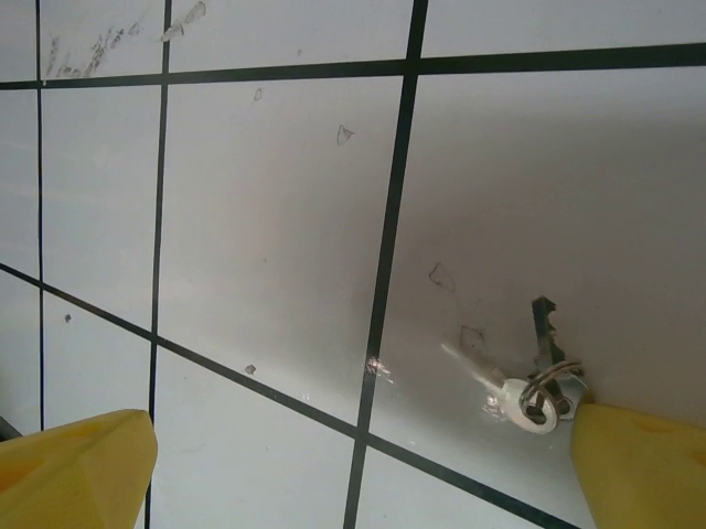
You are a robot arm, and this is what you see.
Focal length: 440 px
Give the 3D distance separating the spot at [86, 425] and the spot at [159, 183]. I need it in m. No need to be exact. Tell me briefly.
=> The Euclidean distance from the spot at [86, 425] to the spot at [159, 183] measures 0.11 meters.
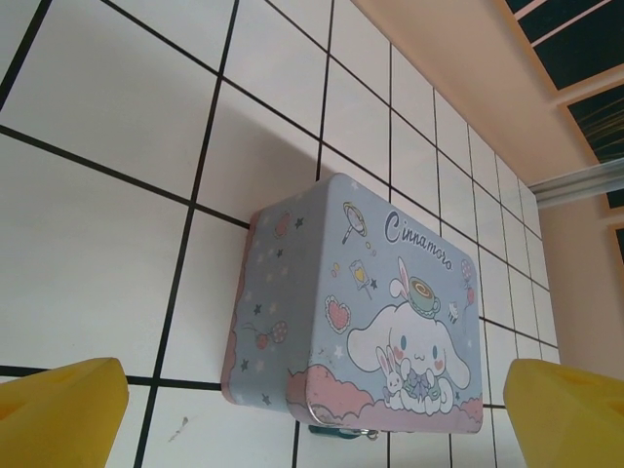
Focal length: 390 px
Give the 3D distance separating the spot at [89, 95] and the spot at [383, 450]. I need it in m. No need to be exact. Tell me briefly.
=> The Euclidean distance from the spot at [89, 95] to the spot at [383, 450] measures 0.31 meters.
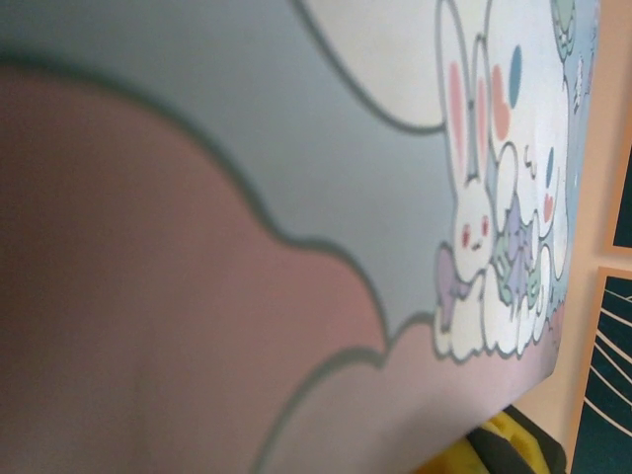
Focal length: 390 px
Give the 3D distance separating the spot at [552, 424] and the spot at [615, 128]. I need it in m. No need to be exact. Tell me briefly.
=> The Euclidean distance from the spot at [552, 424] to the spot at [615, 128] measures 0.42 meters.
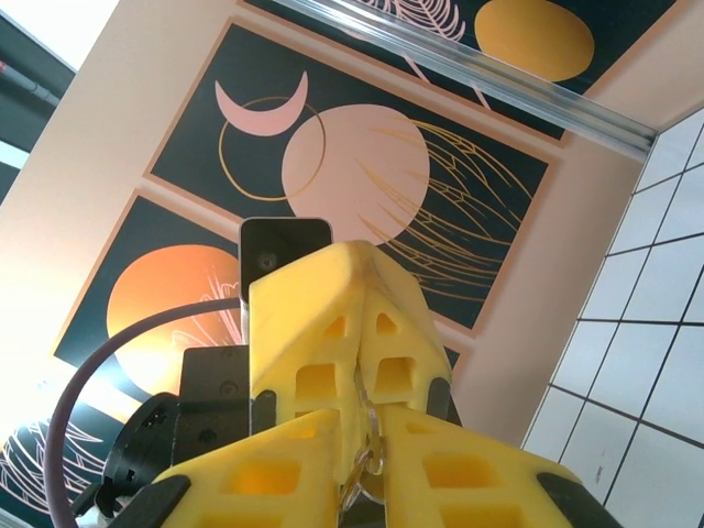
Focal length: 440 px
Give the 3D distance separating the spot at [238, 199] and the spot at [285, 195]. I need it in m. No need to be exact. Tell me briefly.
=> The Euclidean distance from the spot at [238, 199] to the spot at [285, 195] measures 0.08 meters.
